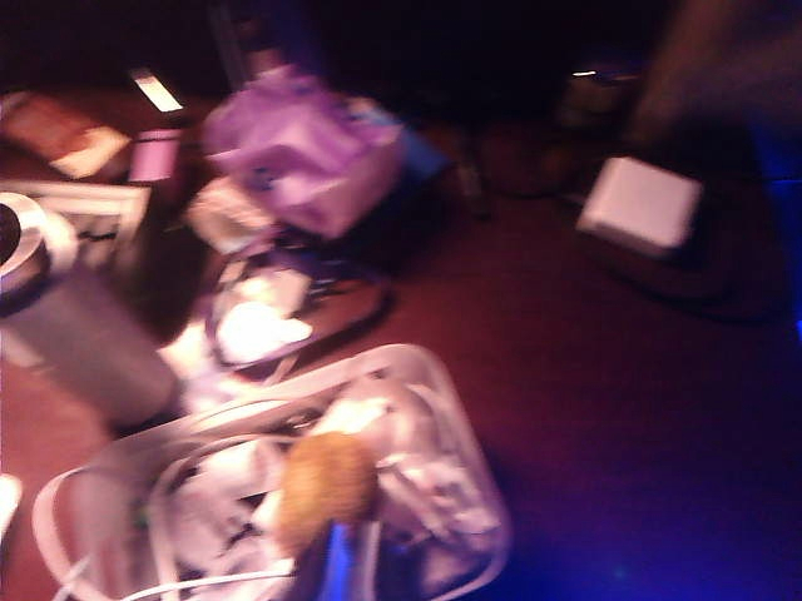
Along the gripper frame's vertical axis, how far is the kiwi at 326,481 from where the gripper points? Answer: Down 14.5 centimeters.
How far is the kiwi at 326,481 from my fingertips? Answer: Approximately 21.1 centimeters.
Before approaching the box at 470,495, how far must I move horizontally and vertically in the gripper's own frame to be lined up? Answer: Right 4.1 centimeters, down 17.0 centimeters.
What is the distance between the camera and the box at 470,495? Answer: Approximately 31.9 centimeters.
